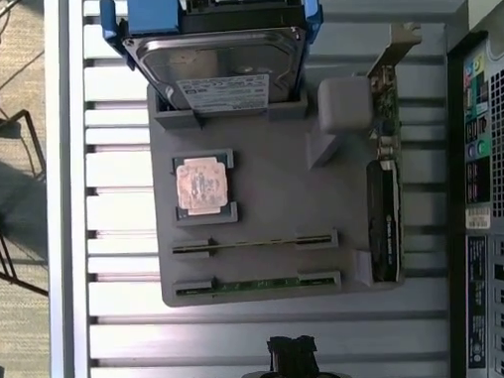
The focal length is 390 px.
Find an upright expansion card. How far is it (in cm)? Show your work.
Position in the image: (384, 193)
Edge pixels: (375, 281), (396, 24)
Size in pixels = √((396 - 375)² + (281 - 24)²) = 258 px
Real size ≈ 18.4 cm
Depth = focal length · real size / size in pixels = 390 · 18.4 / 258 = 27.8 cm
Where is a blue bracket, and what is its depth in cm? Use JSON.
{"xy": [154, 14], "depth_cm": 20.1}
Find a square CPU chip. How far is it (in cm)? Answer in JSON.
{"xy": [201, 184], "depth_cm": 34.0}
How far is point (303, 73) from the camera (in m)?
0.291
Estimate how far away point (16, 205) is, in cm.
118.9
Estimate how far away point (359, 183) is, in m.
0.354
